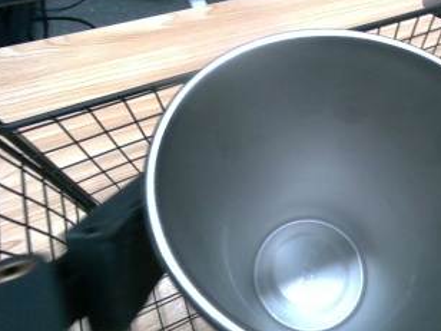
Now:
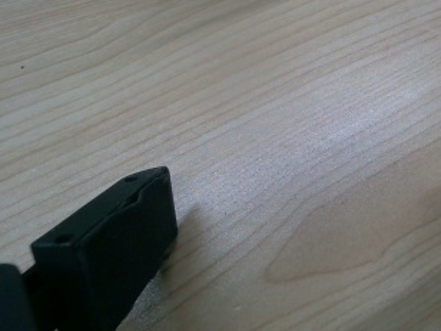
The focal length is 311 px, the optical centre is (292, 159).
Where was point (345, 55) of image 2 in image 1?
out of view
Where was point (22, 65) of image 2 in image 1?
out of view
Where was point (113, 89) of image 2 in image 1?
out of view
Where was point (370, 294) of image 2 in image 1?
out of view
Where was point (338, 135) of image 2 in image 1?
out of view
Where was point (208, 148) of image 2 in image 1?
out of view
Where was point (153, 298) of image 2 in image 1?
out of view
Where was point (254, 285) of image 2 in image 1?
out of view
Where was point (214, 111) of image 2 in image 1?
out of view
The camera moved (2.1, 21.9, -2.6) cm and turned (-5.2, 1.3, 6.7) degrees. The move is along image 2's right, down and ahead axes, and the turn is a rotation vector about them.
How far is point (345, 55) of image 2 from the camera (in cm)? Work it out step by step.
Same point in image 1: out of view, so can't triangulate
Depth by eye ≈ 13.0 cm
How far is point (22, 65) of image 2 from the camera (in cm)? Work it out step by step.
Same point in image 1: out of view, so can't triangulate
Depth by eye ≈ 12.7 cm
